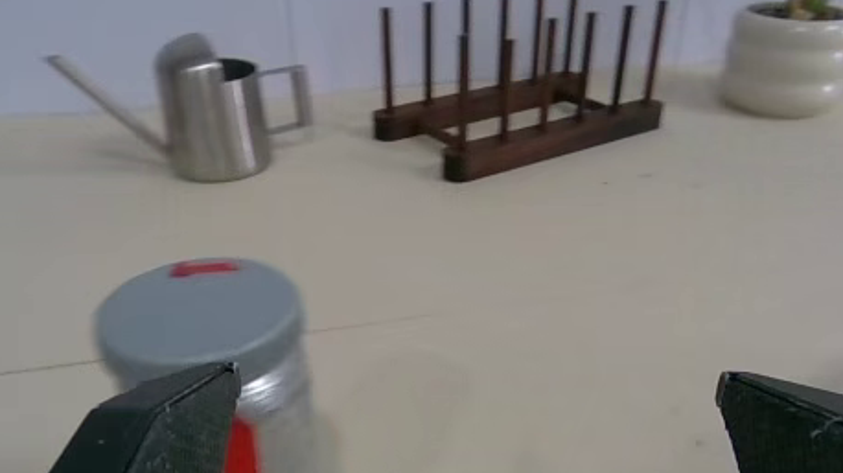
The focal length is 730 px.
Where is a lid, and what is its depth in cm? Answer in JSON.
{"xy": [183, 315], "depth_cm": 16.6}
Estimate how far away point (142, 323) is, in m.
0.16
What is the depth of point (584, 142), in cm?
49.9
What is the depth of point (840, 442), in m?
0.07
